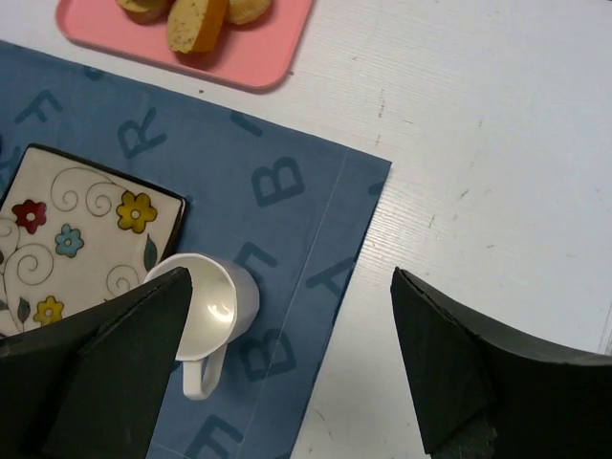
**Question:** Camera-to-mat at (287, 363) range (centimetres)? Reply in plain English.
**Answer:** The z-distance from the camera to the mat at (287, 363) is 38.6 cm.

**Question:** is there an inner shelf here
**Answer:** No

